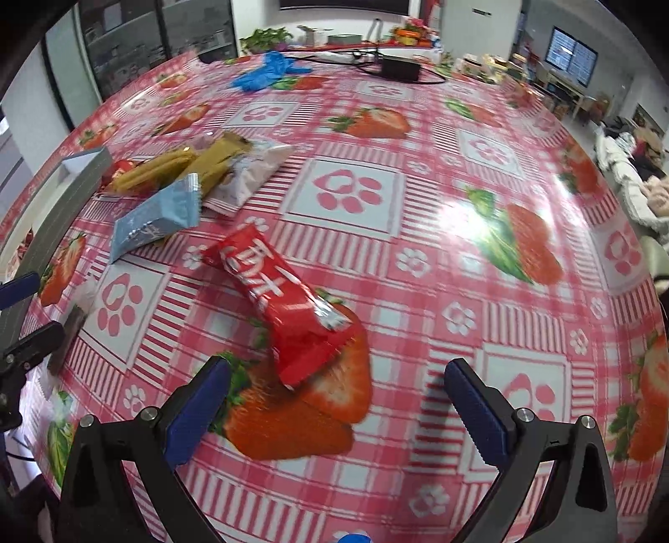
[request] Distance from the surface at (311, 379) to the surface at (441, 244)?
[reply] It's about 0.103 m.
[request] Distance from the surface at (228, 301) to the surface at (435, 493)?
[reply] It's about 0.137 m.
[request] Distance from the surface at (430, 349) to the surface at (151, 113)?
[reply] It's about 0.521 m.
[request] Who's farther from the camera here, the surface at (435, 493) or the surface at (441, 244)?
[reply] I'd go with the surface at (441, 244).
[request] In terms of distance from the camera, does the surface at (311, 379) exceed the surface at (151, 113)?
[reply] no
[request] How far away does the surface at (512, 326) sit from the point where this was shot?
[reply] The camera is 0.117 m from the surface at (512, 326).
